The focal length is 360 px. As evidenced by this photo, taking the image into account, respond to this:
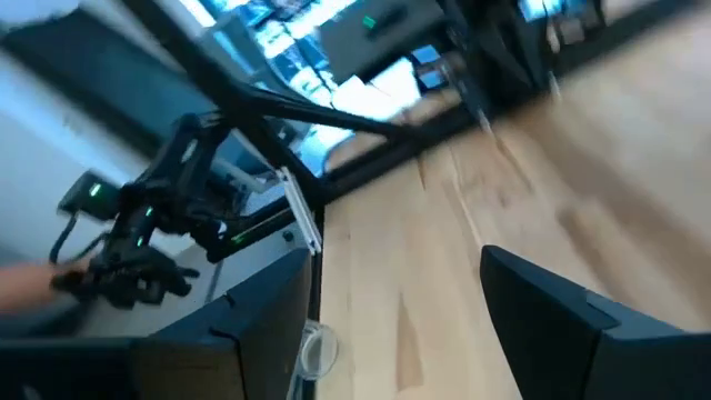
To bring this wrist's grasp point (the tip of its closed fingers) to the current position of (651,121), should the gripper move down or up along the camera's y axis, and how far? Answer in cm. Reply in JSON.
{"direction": "up", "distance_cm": 10.8}

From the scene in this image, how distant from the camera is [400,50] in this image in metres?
0.849

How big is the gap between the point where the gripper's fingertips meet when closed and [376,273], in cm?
38.3

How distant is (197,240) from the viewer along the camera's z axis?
71.2cm

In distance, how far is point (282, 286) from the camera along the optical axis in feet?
0.257

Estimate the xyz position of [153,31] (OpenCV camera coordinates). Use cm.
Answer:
(-26.7, -21.7, 45.7)

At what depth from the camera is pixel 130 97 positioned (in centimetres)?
267.8

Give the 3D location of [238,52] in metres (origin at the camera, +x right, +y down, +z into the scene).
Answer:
(-0.618, -0.736, 1.782)

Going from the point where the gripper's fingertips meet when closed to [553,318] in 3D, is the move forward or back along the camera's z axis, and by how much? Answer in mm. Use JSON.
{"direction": "back", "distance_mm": 38}

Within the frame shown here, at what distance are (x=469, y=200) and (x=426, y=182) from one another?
0.089 metres

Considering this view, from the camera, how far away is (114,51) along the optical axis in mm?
2808

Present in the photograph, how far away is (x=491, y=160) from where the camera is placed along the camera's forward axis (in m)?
0.504

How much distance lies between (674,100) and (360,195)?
43.2cm

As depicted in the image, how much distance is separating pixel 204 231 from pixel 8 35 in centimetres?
266.4

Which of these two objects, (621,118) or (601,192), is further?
(621,118)

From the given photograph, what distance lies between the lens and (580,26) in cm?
34.8

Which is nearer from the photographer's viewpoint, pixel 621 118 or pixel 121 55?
pixel 621 118

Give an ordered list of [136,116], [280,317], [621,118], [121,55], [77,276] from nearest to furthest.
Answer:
1. [280,317]
2. [621,118]
3. [77,276]
4. [136,116]
5. [121,55]

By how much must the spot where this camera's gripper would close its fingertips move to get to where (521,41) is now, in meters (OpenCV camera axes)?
(0.133, -0.163, 0.215)

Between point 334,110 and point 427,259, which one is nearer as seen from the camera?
point 427,259

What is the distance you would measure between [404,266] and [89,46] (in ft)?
10.701

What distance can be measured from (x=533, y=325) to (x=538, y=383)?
0.49 inches

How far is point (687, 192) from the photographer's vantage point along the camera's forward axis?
0.334 meters

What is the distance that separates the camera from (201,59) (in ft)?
1.594

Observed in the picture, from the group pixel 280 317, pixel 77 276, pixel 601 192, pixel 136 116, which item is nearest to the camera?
pixel 280 317

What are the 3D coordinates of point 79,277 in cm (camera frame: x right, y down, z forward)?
(-40.7, 11.0, 51.3)

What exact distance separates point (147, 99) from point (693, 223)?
326.2 cm
